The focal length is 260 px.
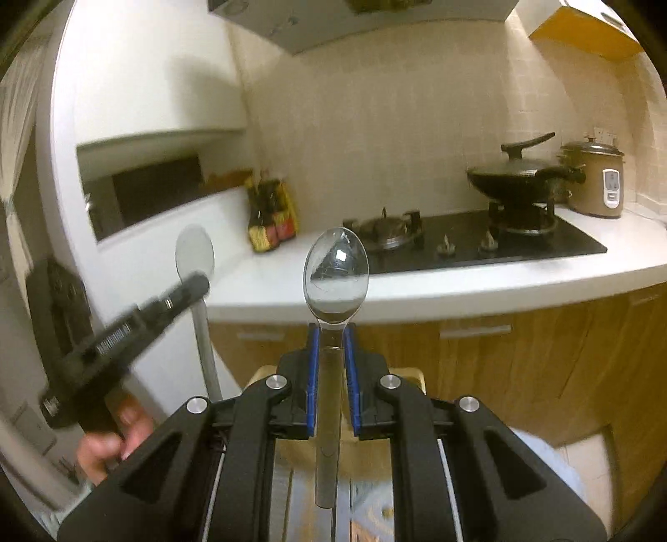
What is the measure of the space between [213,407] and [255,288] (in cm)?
56.5

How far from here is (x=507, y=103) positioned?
0.605 meters

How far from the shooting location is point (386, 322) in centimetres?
45.8

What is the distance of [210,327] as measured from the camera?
2.135ft

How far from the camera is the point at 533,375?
1.382 ft

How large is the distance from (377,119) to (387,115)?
3.8cm

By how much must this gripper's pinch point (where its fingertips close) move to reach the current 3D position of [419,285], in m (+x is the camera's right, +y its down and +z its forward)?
(0.154, -0.013, 0.308)

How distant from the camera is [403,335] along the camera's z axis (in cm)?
46.5

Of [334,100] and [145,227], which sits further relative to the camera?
[334,100]

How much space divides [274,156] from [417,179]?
1.894ft

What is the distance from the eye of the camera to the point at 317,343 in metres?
0.103

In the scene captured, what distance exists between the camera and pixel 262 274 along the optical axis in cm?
69.1

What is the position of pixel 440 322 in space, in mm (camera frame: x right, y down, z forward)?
(195, 91, 430)

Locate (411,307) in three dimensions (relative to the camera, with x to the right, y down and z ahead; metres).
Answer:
(0.136, 0.060, 0.422)

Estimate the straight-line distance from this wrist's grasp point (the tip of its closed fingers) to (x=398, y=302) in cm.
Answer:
31.7

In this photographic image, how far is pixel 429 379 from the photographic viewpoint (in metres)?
0.503

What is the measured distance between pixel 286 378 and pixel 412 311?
1.242ft

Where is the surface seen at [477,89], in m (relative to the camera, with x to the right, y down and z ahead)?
(0.512, -0.644, 0.625)

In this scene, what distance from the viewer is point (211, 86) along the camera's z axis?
692 millimetres

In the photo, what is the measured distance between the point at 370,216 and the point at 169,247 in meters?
0.715

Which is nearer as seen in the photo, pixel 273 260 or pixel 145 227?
pixel 145 227

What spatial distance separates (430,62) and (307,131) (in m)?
0.548

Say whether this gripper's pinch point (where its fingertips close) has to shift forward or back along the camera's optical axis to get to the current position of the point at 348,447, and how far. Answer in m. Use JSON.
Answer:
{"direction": "forward", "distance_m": 0.064}

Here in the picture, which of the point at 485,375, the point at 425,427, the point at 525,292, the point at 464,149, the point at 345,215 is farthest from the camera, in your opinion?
the point at 345,215

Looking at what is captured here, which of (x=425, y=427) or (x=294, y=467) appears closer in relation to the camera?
(x=425, y=427)

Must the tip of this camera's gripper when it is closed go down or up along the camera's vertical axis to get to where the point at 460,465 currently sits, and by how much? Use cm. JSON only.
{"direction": "down", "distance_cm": 1.9}

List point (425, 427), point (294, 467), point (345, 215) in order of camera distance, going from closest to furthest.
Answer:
point (425, 427) → point (294, 467) → point (345, 215)
